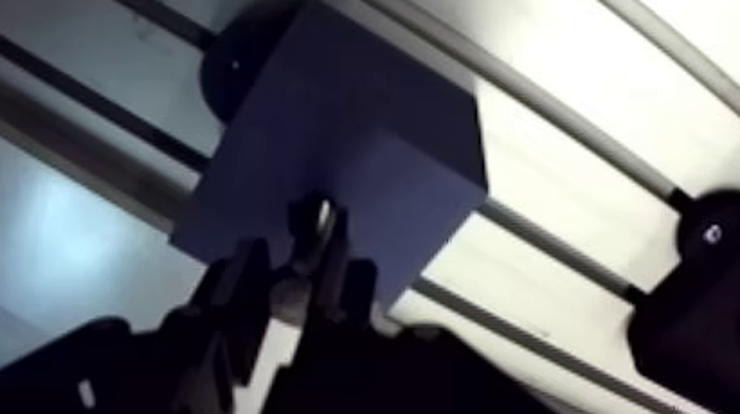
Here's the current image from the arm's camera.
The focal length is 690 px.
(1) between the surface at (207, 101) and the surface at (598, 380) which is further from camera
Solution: the surface at (598, 380)
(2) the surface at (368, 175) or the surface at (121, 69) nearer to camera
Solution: the surface at (368, 175)
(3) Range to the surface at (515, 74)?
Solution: about 26.1cm
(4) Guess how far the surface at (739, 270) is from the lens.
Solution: about 26.7cm
